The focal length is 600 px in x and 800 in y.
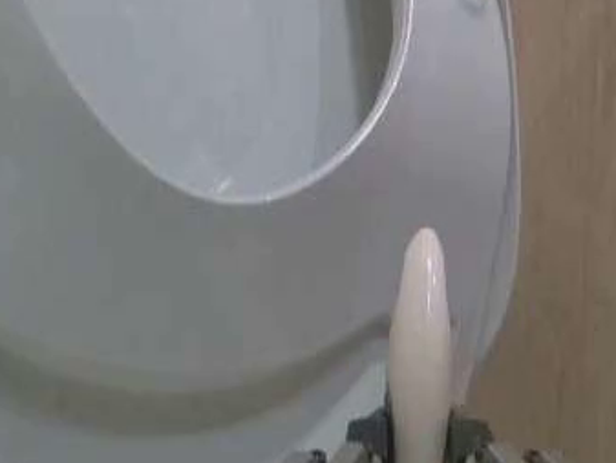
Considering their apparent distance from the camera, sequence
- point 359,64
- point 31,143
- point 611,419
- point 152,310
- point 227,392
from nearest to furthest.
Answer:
1. point 31,143
2. point 152,310
3. point 227,392
4. point 359,64
5. point 611,419

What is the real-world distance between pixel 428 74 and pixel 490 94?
0.048 metres

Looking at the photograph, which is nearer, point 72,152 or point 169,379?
point 72,152

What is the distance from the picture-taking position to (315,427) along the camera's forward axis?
1.114 ft

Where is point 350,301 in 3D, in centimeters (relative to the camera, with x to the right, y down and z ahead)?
(2.3, 2.7, 31.2)

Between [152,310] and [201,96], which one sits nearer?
[152,310]

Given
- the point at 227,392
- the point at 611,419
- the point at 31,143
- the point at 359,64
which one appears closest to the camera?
the point at 31,143

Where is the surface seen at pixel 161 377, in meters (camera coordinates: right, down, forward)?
(-0.064, 0.049, 0.278)

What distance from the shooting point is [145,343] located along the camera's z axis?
26.9cm

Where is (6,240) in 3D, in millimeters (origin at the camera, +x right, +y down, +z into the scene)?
(-108, 3, 235)

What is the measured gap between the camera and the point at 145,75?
32.5cm

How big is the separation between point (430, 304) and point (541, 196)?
51.8cm

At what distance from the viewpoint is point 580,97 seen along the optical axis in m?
0.622

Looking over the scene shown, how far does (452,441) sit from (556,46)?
0.575 metres

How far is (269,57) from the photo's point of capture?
363mm

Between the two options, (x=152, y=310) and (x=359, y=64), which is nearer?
(x=152, y=310)

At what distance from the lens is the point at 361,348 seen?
13.16 inches

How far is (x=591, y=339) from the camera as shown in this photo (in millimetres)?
574

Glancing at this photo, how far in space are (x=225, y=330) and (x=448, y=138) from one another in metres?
0.142

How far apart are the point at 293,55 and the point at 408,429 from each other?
233 mm

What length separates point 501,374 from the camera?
0.655m

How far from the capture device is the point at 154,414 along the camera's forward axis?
0.955 feet

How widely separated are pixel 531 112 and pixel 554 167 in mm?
63
